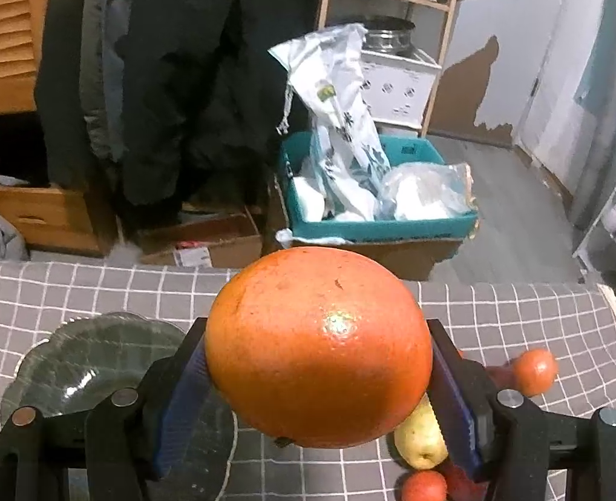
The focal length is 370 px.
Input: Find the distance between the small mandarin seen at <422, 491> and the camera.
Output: 27.0 cm
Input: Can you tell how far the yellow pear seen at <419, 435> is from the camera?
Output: 29.5 cm
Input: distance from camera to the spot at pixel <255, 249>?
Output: 82.0 cm
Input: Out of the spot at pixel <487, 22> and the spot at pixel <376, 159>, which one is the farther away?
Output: the spot at pixel <487, 22>
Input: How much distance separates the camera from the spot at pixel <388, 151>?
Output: 81.0 cm
